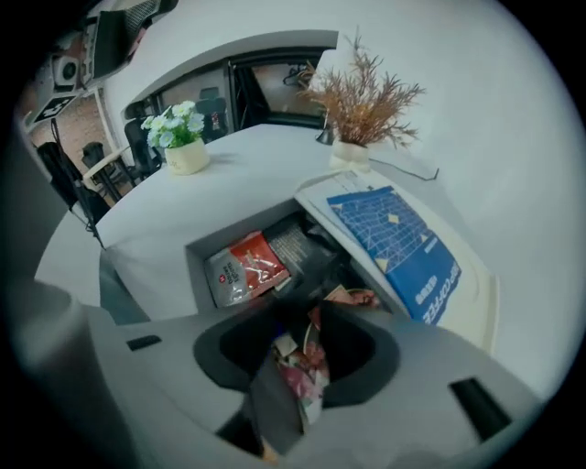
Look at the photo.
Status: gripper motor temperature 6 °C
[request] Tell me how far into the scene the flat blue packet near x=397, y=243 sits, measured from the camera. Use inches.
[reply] 3.7 inches.
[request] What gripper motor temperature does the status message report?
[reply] 6 °C
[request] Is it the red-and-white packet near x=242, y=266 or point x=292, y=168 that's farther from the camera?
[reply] Point x=292, y=168.
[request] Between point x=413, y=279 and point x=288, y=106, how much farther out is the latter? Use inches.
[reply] 50.8 inches.
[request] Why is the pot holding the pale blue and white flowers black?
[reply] It is not black; it is cream-coloured.
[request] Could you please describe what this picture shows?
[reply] A wide-angle view past a grey gripper shows an open box of packets on a white table, with its blue-printed lid tilted to one side and two potted plants behind it.
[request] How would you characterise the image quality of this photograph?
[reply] The image is somewhat soft, with strong fisheye distortion and dark corners.
